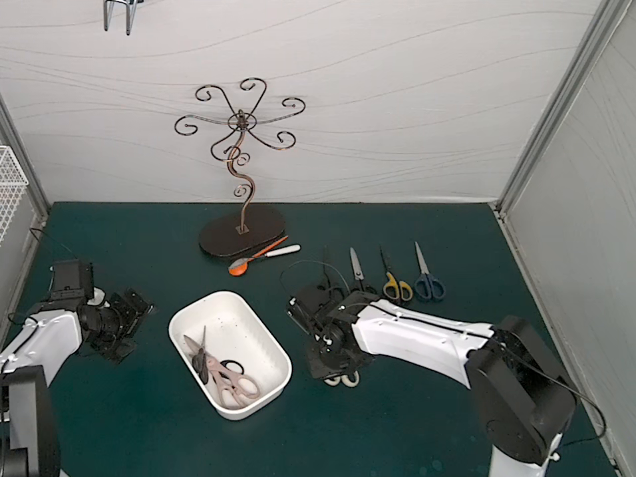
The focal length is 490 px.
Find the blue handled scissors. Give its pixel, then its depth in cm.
(427, 286), 107.4 cm
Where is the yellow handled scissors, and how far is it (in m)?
(394, 290), 1.076 m
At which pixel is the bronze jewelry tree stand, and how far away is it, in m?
(249, 231), 1.165 m
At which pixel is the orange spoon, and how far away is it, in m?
(237, 267), 1.112 m
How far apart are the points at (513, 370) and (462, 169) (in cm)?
73.4
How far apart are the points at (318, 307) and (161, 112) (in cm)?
59.3
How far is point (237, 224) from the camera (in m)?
1.153
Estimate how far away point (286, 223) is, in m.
1.205
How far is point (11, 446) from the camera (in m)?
0.457
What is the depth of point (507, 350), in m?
0.553
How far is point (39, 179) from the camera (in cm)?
119.6
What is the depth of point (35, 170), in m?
1.169
